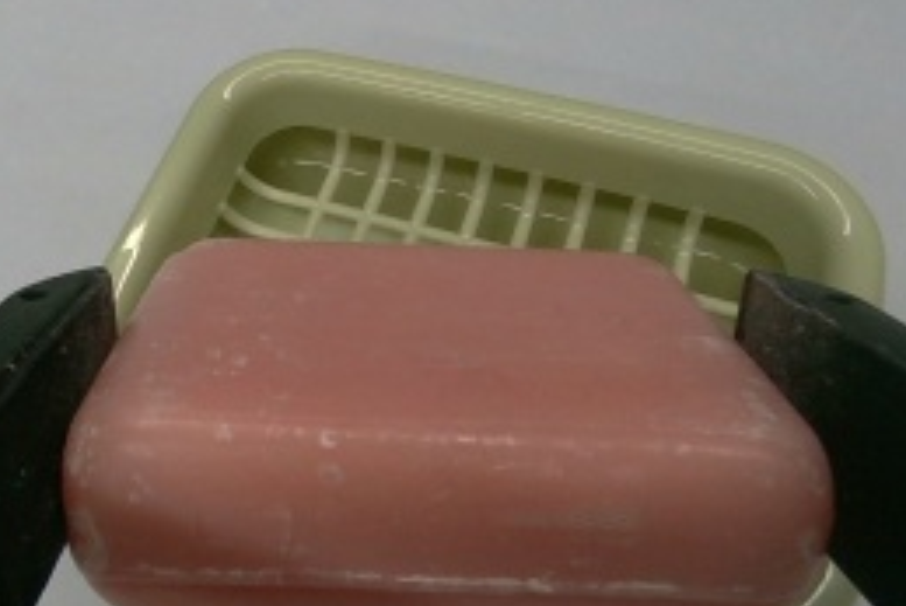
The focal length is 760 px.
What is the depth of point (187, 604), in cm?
7.3
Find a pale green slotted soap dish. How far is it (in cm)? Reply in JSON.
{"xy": [337, 148], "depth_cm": 15.6}
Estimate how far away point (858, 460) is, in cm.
7.5
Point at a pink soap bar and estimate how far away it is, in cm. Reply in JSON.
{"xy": [418, 439], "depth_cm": 7.0}
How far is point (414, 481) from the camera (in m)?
0.069
